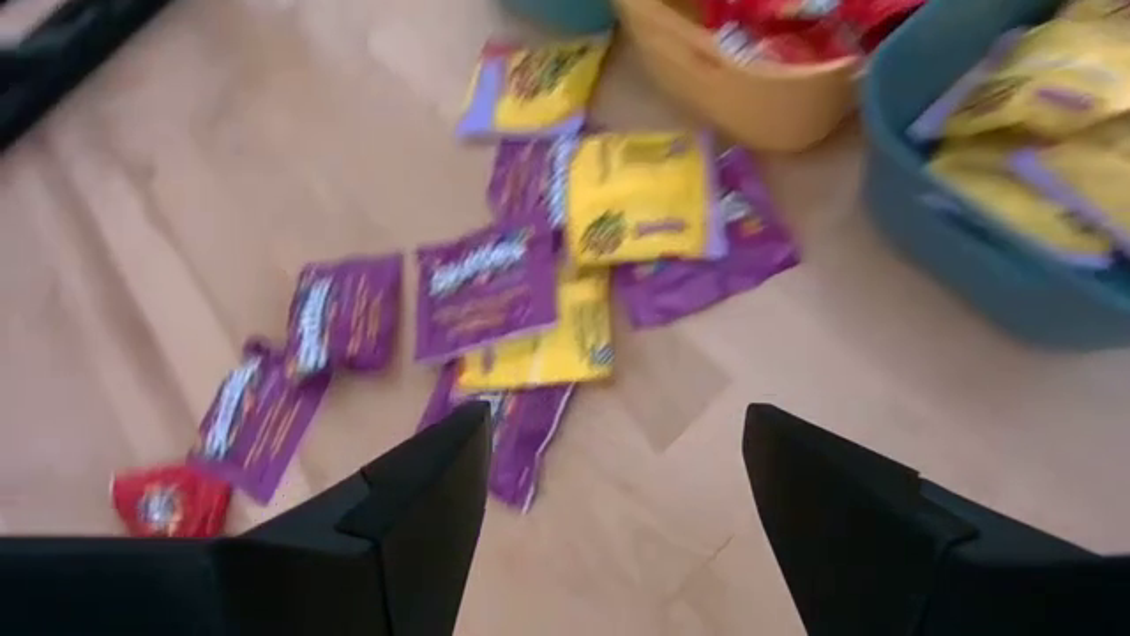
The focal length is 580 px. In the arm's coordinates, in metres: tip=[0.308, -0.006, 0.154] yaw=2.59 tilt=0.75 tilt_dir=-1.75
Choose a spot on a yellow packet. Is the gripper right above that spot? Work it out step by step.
Yellow packet: at (638, 202)
Where the gripper would land: (708, 477)
Gap right in the picture ≈ -0.023 m
Gap up in the picture ≈ 0.133 m
Picture right, in the arm's axes = (cos(yaw), sin(yaw)) = (cos(2.59), sin(2.59)) = (-0.852, 0.524)
Picture up, in the arm's axes = (-sin(yaw), cos(yaw)) = (-0.524, -0.852)
Move = gap right · picture right + gap up · picture up = -0.023 · (-0.852, 0.524) + 0.133 · (-0.524, -0.852) = (-0.050, -0.125) m
New position = tip + move = (0.308, -0.006) + (-0.050, -0.125) = (0.258, -0.131) m
Length of the move = √((-0.050)² + (-0.125)²) = 0.135 m
Lined up (within 0.02 m)? 0.135 ≥ 0.02, so no
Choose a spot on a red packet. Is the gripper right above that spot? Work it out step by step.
Red packet: at (170, 500)
Where the gripper would land: (708, 477)
Gap right in the picture ≈ -0.290 m
Gap up in the picture ≈ -0.011 m
Picture right, in the arm's axes = (cos(yaw), sin(yaw)) = (cos(2.59), sin(2.59)) = (-0.852, 0.524)
Picture up, in the arm's axes = (-sin(yaw), cos(yaw)) = (-0.524, -0.852)
Move = gap right · picture right + gap up · picture up = -0.290 · (-0.852, 0.524) + (-0.011) · (-0.524, -0.852) = (0.253, -0.143) m
New position = tip + move = (0.308, -0.006) + (0.253, -0.143) = (0.561, -0.149) m
Length of the move = √(0.253² + (-0.143)²) = 0.291 m
Lined up (within 0.02 m)? 0.291 ≥ 0.02, so no
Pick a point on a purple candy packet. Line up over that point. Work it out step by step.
Purple candy packet: at (260, 412)
Where the gripper would land: (708, 477)
Gap right in the picture ≈ -0.242 m
Gap up in the picture ≈ 0.038 m
Picture right, in the arm's axes = (cos(yaw), sin(yaw)) = (cos(2.59), sin(2.59)) = (-0.852, 0.524)
Picture up, in the arm's axes = (-sin(yaw), cos(yaw)) = (-0.524, -0.852)
Move = gap right · picture right + gap up · picture up = -0.242 · (-0.852, 0.524) + 0.038 · (-0.524, -0.852) = (0.186, -0.159) m
New position = tip + move = (0.308, -0.006) + (0.186, -0.159) = (0.494, -0.165) m
Length of the move = √(0.186² + (-0.159)²) = 0.245 m
Lined up before moving (within 0.02 m)? 0.245 ≥ 0.02, so no
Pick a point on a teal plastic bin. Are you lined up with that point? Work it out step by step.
Teal plastic bin: at (1056, 306)
Where the gripper would land: (708, 477)
Gap right in the picture ≈ 0.124 m
Gap up in the picture ≈ 0.050 m
Picture right, in the arm's axes = (cos(yaw), sin(yaw)) = (cos(2.59), sin(2.59)) = (-0.852, 0.524)
Picture up, in the arm's axes = (-sin(yaw), cos(yaw)) = (-0.524, -0.852)
Move = gap right · picture right + gap up · picture up = 0.124 · (-0.852, 0.524) + 0.050 · (-0.524, -0.852) = (-0.132, 0.022) m
New position = tip + move = (0.308, -0.006) + (-0.132, 0.022) = (0.176, 0.016) m
Length of the move = √((-0.132)² + 0.022²) = 0.134 m
Lined up (within 0.02 m)? 0.134 ≥ 0.02, so no
